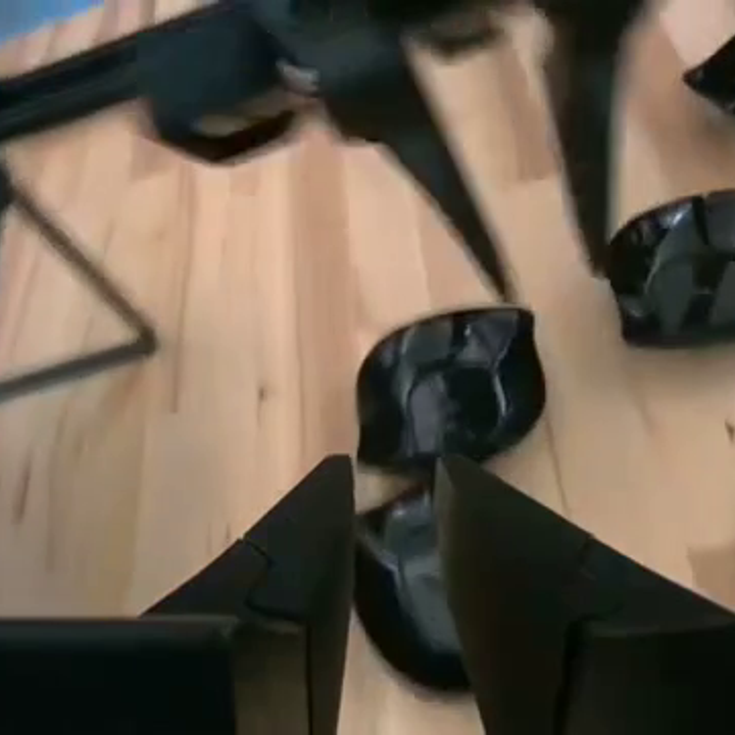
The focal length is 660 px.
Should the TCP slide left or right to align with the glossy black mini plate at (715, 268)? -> That's right.
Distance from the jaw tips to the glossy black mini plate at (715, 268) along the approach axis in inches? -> I'd say 8.3 inches.
